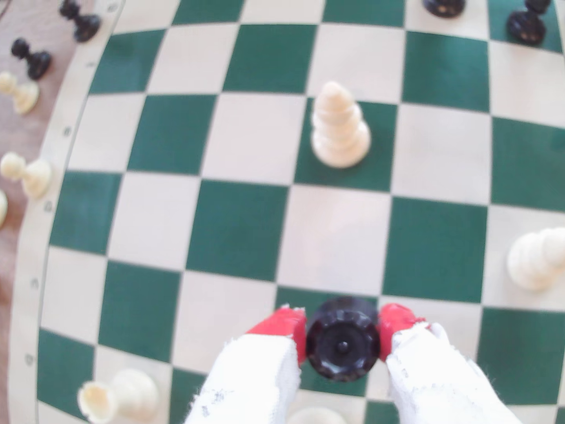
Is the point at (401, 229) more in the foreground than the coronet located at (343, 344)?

no

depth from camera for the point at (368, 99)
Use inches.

7.1

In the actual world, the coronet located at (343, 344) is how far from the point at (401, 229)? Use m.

0.068

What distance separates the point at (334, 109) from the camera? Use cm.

14.6

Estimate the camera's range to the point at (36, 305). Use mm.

188

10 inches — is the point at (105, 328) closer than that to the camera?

yes

